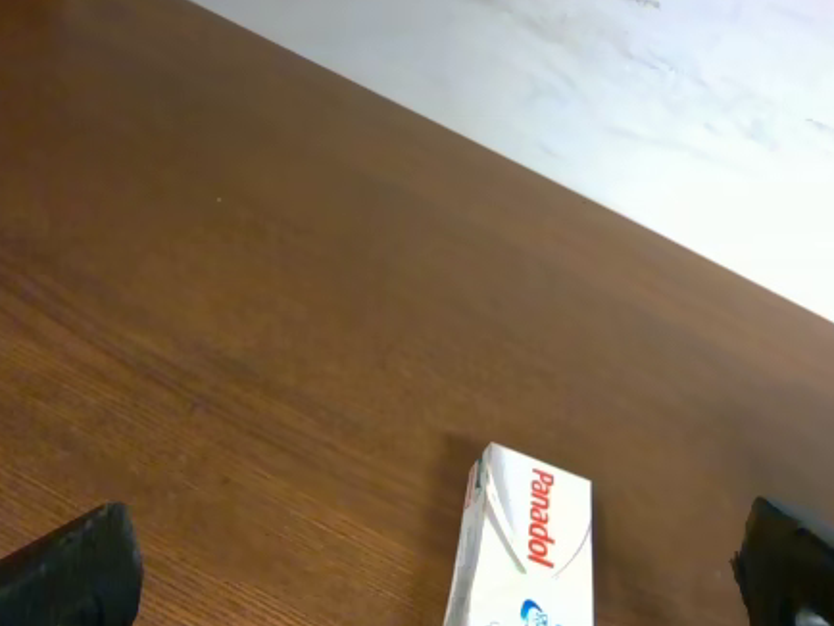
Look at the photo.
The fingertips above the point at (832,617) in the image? Yes.
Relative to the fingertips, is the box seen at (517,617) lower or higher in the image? Lower.
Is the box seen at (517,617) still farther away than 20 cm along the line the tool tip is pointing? No.
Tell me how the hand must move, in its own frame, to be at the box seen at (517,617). 2.6 cm right, 12.3 cm down, 8.1 cm forward.
